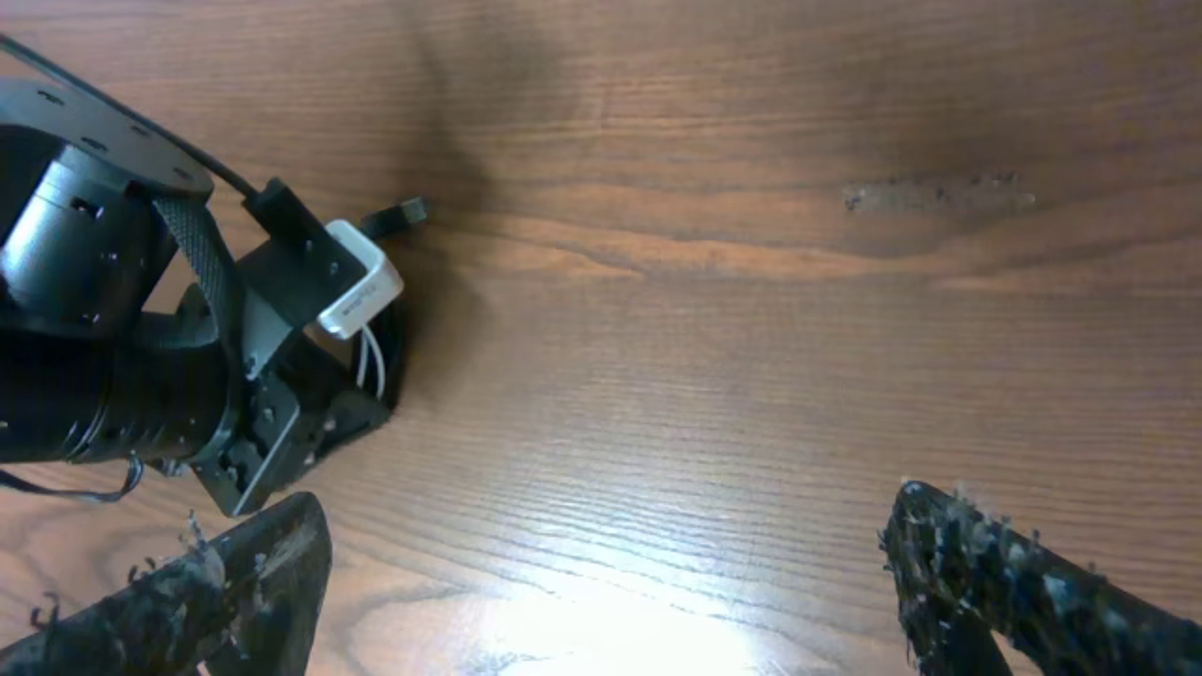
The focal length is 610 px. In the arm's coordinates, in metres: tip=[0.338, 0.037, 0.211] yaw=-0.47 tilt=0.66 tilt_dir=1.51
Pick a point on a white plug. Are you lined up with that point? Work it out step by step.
White plug: pixel (369, 297)
Going straight down, the gripper lands at: (729, 479)
Gap right in the picture ≈ -0.155 m
Gap up in the picture ≈ 0.085 m
Picture right, in the arm's axes = (cos(yaw), sin(yaw)) = (cos(-0.47), sin(-0.47)) = (0.892, -0.453)
Picture up, in the arm's axes = (-sin(yaw), cos(yaw)) = (0.453, 0.892)
Move = gap right * picture right + gap up * picture up = -0.155 * (0.892, -0.453) + 0.085 * (0.453, 0.892) = (-0.100, 0.146) m
Goal = tip + move = (0.338, 0.037) + (-0.100, 0.146) = (0.238, 0.183) m
Length of the move = sqrt((-0.100)^2 + 0.146^2) = 0.177 m
Lined up (within 0.02 m)? 0.177 >= 0.02, so no
